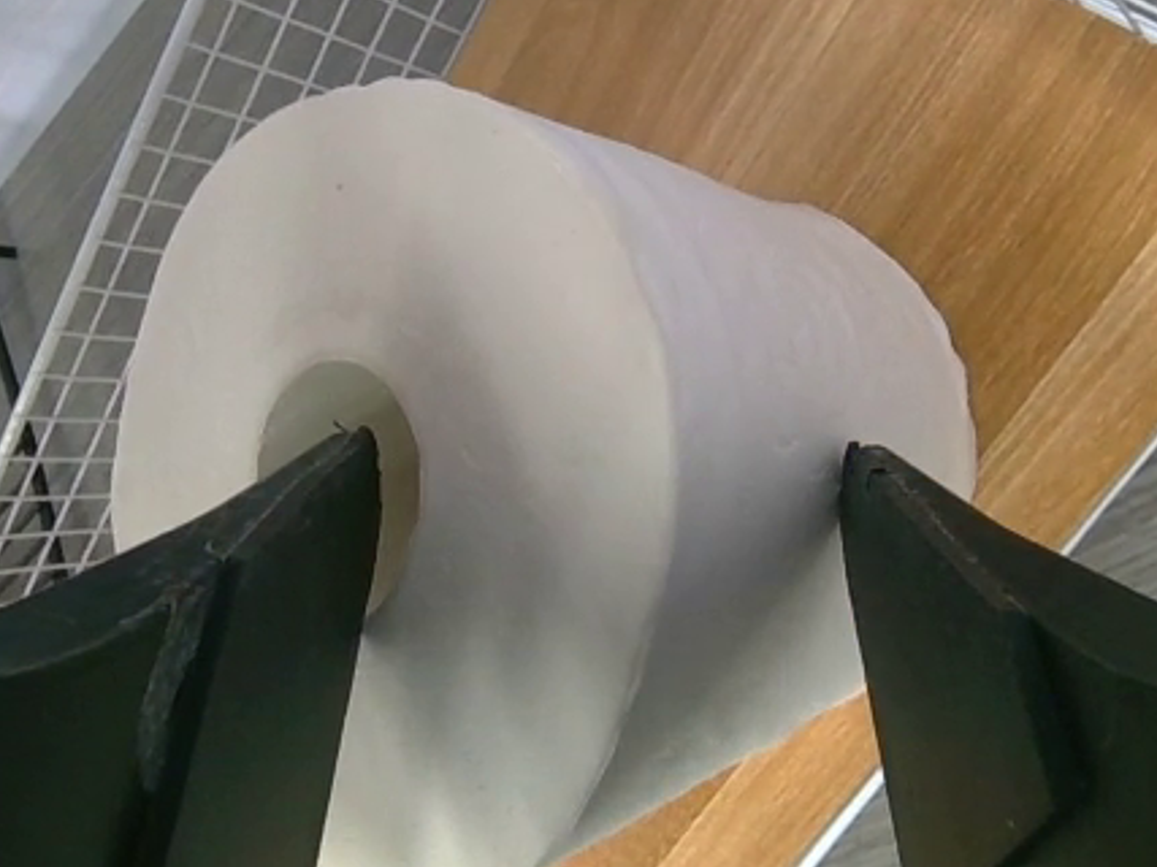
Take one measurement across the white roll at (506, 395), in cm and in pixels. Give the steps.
Physical span ≈ 10.5 cm
Endpoints: (338, 92), (716, 771)
Span in the image = √((716 − 338)² + (771 − 92)²) = 777 px
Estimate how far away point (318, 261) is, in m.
0.14
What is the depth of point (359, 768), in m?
0.14
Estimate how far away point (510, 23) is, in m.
0.27
